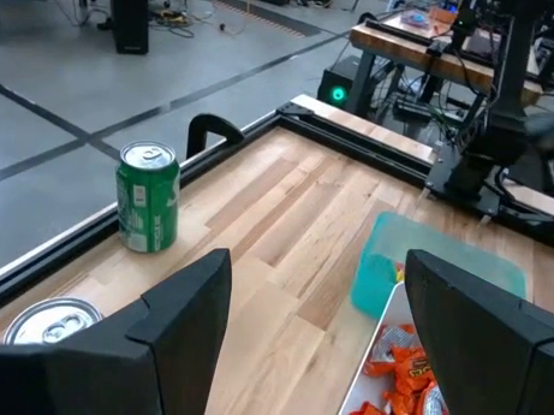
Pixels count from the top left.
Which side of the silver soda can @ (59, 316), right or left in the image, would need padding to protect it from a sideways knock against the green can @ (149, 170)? right
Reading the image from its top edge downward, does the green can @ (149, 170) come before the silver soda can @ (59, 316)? yes
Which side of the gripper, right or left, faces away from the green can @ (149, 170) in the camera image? right
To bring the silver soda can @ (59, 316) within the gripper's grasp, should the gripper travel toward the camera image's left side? yes
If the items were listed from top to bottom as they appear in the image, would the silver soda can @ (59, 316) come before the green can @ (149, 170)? no
